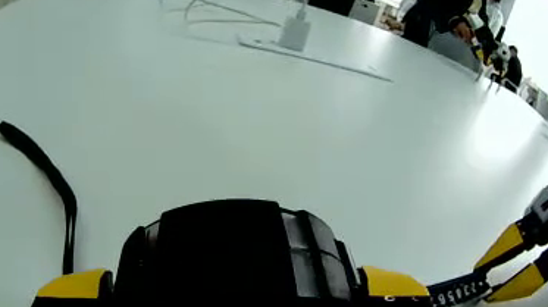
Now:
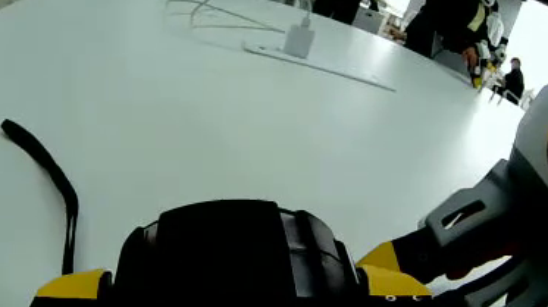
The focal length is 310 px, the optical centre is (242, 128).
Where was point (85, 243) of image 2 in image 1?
[85, 242]
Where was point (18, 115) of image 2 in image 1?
[14, 116]
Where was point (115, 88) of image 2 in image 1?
[111, 87]
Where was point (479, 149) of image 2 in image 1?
[478, 138]
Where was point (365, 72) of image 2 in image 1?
[361, 63]
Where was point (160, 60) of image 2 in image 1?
[156, 57]
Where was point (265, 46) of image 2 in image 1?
[260, 39]
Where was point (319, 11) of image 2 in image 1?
[315, 3]
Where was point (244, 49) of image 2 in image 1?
[240, 43]
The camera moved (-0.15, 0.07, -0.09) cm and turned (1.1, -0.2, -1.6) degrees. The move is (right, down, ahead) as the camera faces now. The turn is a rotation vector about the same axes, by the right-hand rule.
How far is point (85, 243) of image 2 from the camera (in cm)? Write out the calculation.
In image 1: (85, 242)
Lens distortion: too large to triangulate
Depth ≈ 14.6 cm
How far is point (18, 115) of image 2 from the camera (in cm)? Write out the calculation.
In image 1: (14, 116)
Lens distortion: too large to triangulate
Depth ≈ 20.9 cm
